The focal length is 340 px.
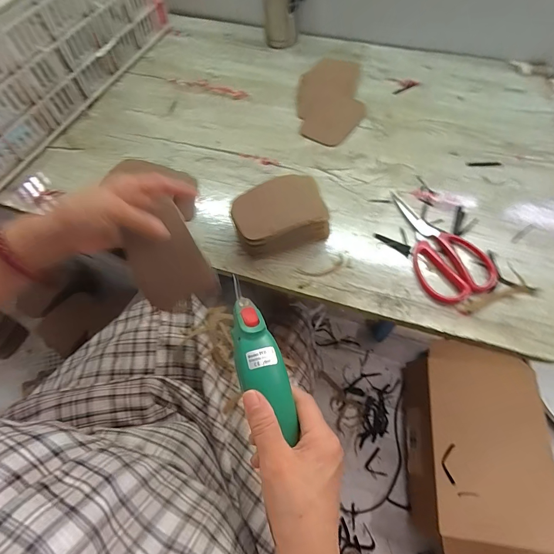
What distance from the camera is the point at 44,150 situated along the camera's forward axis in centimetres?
60.4

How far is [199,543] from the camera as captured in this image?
223 mm

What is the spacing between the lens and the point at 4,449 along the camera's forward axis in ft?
0.668

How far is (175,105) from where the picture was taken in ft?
2.166

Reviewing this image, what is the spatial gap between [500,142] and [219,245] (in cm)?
50.8

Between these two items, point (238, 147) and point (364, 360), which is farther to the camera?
point (364, 360)

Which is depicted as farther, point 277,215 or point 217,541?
point 277,215

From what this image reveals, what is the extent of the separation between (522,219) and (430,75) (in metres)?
0.393

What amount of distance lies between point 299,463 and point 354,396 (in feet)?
2.288

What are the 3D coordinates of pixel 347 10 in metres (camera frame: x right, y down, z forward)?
(0.182, -0.688, 0.870)

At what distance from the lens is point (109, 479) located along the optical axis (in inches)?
8.81

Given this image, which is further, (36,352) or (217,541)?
(36,352)

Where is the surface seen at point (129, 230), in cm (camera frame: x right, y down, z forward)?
(-14.8, -4.6, 34.0)

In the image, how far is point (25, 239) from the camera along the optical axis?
0.318 metres

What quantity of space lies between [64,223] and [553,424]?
112.5 centimetres

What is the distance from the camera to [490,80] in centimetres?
65.0

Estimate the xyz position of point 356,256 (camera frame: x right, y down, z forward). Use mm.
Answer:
(112, -29, 474)

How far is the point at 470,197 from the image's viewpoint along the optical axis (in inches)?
20.22

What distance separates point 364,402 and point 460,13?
1.161m

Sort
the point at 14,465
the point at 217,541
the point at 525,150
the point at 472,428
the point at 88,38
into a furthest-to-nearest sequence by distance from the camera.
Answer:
1. the point at 472,428
2. the point at 88,38
3. the point at 525,150
4. the point at 217,541
5. the point at 14,465

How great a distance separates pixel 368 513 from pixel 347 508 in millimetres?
48

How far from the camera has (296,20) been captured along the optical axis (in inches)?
30.33

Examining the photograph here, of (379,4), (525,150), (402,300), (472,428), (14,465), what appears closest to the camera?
(14,465)
